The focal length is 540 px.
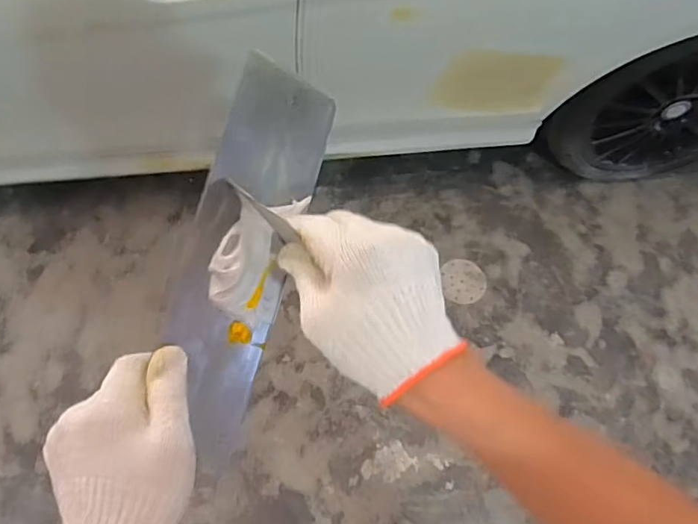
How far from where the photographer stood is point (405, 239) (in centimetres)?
32.9

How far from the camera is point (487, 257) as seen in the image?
1652mm

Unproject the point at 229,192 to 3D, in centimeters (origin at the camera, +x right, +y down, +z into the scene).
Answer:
(-8.7, -5.0, 38.6)

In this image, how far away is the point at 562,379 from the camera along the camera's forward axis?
154.8 centimetres

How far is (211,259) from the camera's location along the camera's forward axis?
1.262ft

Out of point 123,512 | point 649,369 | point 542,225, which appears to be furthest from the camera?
point 542,225

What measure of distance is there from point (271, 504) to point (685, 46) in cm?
147.5

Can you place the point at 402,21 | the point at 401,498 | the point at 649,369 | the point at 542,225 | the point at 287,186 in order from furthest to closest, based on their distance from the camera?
the point at 542,225
the point at 649,369
the point at 401,498
the point at 402,21
the point at 287,186

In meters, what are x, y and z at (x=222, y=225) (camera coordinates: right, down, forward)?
(-0.092, -0.027, 0.386)

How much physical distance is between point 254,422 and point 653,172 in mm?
1448

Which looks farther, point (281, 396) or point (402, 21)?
point (281, 396)

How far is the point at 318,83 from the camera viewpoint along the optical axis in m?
1.23

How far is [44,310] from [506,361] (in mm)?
1330

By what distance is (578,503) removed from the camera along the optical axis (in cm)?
30.7

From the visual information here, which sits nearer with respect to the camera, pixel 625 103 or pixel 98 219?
pixel 625 103

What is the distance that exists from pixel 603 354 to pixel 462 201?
0.59 meters

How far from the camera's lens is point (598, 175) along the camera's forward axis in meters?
1.72

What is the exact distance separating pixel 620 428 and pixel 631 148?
803 millimetres

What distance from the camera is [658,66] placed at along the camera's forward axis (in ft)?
4.44

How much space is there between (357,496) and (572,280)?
2.900 feet

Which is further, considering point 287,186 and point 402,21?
point 402,21

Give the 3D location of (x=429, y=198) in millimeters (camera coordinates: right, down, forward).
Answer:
(258, -207, 1759)

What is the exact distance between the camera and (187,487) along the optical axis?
334mm
